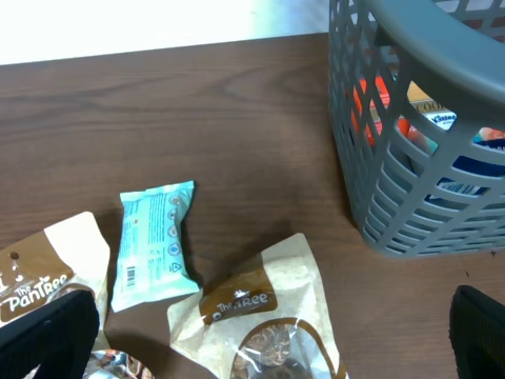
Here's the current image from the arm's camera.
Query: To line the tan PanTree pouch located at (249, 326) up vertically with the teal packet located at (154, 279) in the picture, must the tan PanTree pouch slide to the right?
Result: No.
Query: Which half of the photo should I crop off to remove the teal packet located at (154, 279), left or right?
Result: Left.
